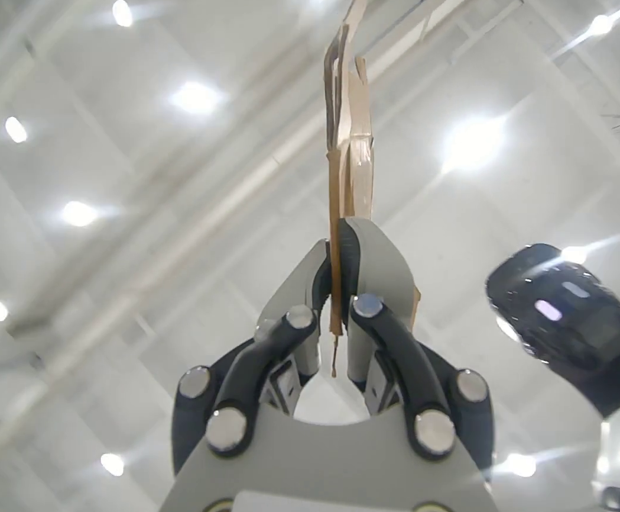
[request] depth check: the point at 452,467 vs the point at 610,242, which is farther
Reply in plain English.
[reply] That would be the point at 610,242.
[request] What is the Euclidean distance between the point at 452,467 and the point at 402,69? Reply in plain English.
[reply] About 5.21 meters apart.
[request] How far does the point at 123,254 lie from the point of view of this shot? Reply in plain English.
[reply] Roughly 4.82 meters from the viewpoint.
